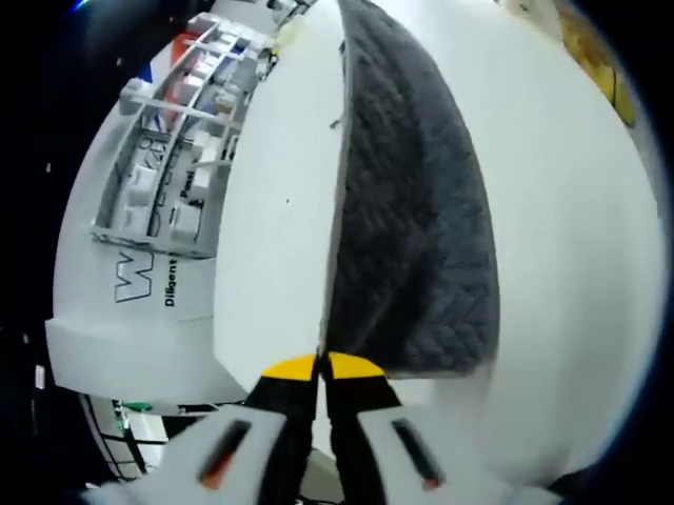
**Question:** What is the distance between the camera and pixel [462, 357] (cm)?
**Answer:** 15.7

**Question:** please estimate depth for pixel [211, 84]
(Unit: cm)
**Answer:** 237.1

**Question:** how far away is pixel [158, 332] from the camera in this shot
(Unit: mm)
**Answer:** 1659

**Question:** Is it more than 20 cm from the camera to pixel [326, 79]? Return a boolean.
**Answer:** True

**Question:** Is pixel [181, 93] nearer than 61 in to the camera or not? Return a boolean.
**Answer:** False

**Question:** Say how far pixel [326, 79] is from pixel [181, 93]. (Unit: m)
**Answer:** 3.110

